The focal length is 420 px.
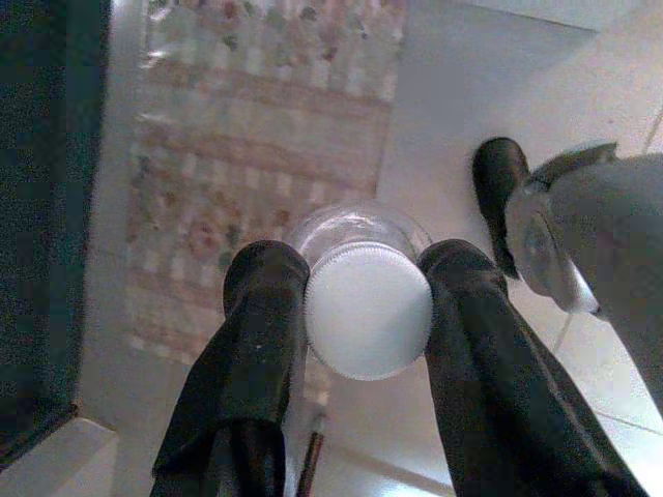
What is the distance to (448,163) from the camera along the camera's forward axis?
596mm

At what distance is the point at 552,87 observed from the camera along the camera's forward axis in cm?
55.0

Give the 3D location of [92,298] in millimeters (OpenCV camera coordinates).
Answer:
(-443, 96, 760)

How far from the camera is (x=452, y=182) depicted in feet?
1.972

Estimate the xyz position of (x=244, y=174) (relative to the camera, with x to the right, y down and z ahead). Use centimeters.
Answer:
(-14.3, -11.0, 65.6)

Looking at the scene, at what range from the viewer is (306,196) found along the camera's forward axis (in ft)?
2.124

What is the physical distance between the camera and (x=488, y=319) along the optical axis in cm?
6.9

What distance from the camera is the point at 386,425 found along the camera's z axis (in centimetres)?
70.2

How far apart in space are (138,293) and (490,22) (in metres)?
0.691

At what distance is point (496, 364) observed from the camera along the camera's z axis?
6.1cm

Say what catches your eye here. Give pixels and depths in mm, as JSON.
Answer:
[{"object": "patterned mat", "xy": [259, 135], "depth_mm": 637}]

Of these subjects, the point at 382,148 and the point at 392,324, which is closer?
the point at 392,324

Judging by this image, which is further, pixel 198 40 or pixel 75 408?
pixel 75 408

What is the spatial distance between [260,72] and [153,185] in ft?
0.829

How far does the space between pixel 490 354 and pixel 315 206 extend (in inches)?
23.38

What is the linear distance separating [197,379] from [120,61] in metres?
0.728

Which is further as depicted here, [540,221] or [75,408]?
[75,408]

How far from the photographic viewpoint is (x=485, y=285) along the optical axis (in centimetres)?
8.0
